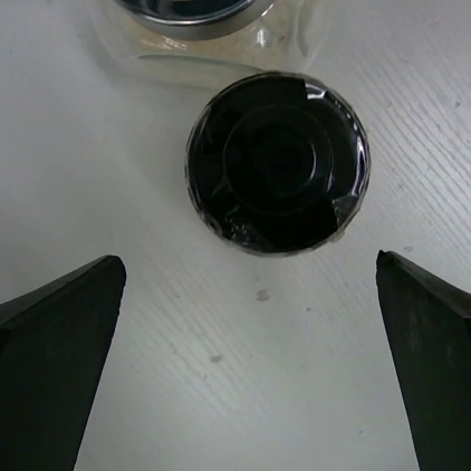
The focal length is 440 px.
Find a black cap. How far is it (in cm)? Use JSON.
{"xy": [278, 164], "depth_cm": 12.3}
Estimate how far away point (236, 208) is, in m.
0.129
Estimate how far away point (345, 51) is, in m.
0.232
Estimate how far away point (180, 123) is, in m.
0.239
